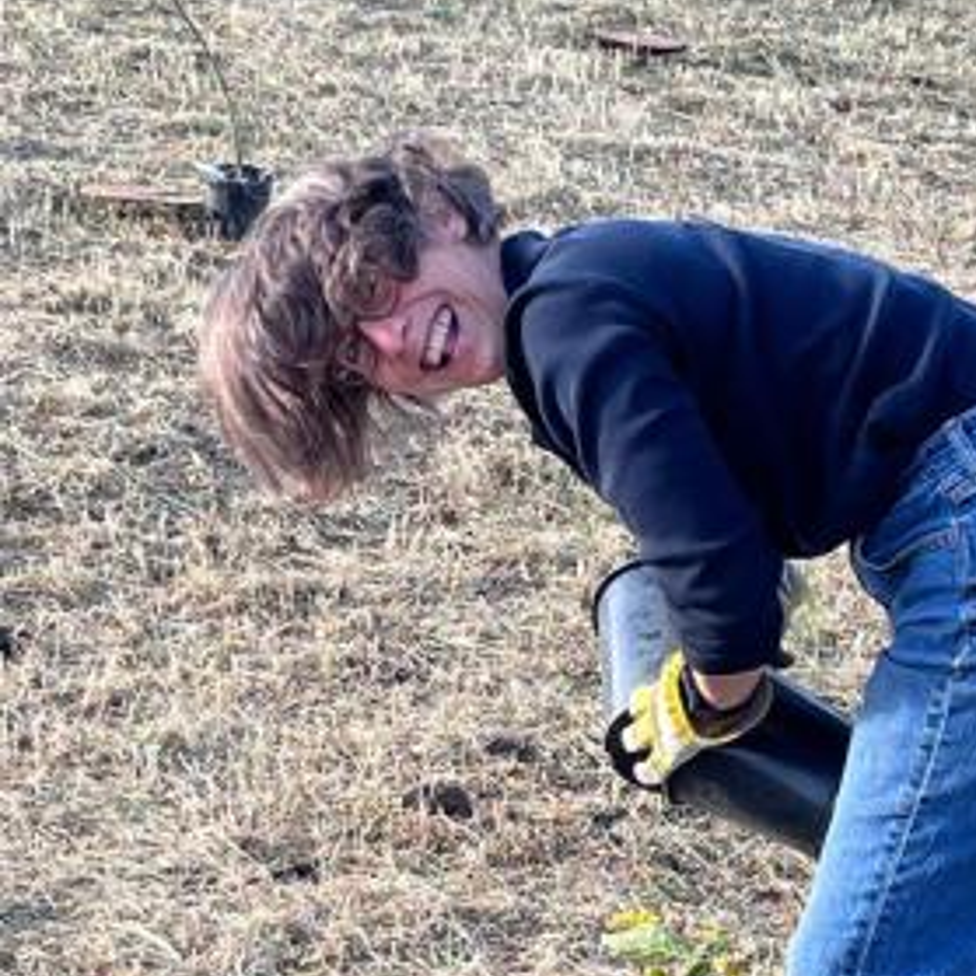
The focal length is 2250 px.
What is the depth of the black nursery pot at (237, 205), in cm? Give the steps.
Opposite edges: (237, 162), (237, 241)
Physical size ≈ 23.2 cm
Size in pixels = 241 - 162 = 79 px
Distance = focal length × physical size / size in pixels = 2250 × 23.2 / 79 = 660.8 cm
